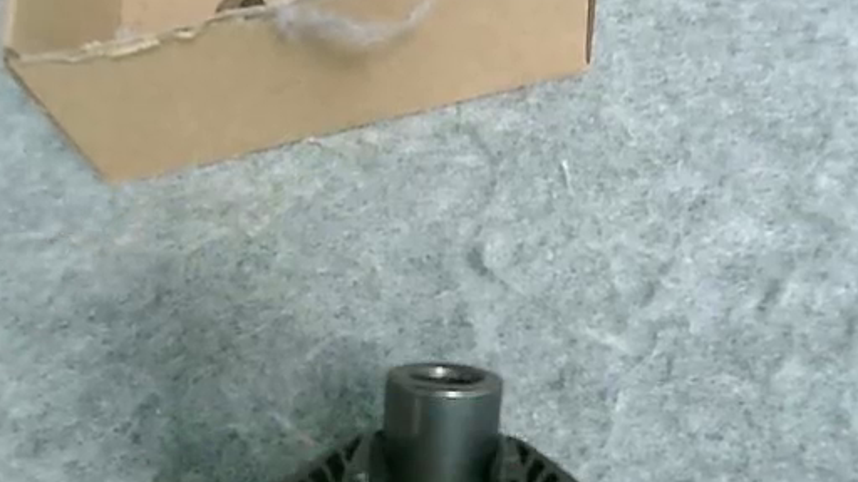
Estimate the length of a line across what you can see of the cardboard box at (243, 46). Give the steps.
Real size ≈ 15.3 cm
Opposite edges: (4, 46), (590, 46)
Size in the image = 590 - 4 = 586 px
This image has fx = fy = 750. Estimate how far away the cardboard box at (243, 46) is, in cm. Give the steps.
Depth = focal length * real size / size in the image = 750 * 15.3 / 586 = 19.6 cm
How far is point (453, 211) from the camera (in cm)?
20.8
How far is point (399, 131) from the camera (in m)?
0.23
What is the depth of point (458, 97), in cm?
22.6
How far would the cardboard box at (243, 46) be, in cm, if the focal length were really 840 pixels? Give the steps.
Depth = focal length * real size / size in the image = 840 * 15.3 / 586 = 21.9 cm
